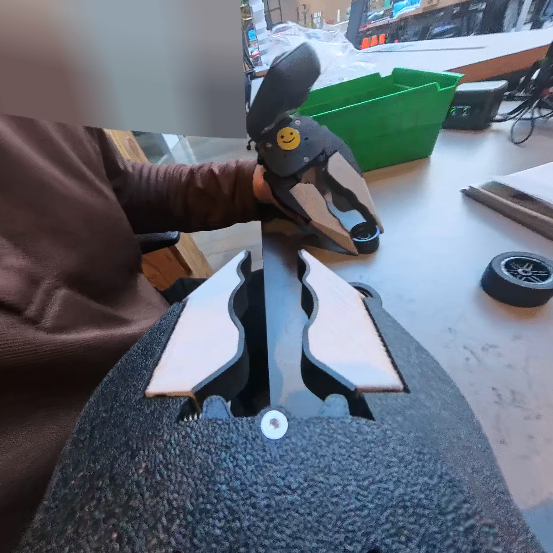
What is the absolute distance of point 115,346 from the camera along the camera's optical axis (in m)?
0.192

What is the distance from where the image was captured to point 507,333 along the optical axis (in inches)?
6.76

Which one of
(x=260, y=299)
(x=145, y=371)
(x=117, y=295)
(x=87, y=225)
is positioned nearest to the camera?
(x=145, y=371)

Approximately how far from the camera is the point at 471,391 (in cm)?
15.2

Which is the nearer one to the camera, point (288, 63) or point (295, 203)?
point (288, 63)

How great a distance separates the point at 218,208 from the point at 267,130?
0.141 metres

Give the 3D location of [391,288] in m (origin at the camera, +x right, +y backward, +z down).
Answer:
(0.110, -0.221, 0.012)

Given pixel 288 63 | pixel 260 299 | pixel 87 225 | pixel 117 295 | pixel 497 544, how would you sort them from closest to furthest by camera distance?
pixel 497 544
pixel 288 63
pixel 87 225
pixel 117 295
pixel 260 299

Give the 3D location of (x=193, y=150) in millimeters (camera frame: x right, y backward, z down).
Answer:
(-1319, -3683, -2000)

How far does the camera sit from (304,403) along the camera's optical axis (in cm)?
16.8

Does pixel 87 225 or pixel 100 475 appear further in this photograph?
pixel 87 225

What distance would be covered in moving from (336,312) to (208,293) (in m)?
0.053

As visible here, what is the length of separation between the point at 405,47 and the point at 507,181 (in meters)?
1.120

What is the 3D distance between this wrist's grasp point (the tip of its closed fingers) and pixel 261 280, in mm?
168

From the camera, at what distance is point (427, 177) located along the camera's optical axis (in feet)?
1.129

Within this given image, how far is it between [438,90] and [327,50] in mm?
449

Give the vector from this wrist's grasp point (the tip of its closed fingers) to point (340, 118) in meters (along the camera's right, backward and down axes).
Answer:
(0.090, -0.175, -0.210)

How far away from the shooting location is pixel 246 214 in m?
0.349

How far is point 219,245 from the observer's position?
1.605 meters

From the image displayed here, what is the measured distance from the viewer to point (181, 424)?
5.2 cm

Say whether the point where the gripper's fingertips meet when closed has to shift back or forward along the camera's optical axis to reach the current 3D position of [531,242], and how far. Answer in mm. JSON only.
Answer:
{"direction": "forward", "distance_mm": 71}

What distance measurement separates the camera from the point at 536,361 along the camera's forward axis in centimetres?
15.6

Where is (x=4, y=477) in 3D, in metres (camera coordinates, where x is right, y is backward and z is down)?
(-0.154, -0.132, 0.115)

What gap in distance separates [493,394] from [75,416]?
0.945ft

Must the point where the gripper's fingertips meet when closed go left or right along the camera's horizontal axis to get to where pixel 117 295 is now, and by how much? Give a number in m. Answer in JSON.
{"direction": "left", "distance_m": 0.162}

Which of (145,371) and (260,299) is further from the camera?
(260,299)

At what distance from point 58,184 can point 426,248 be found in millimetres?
343
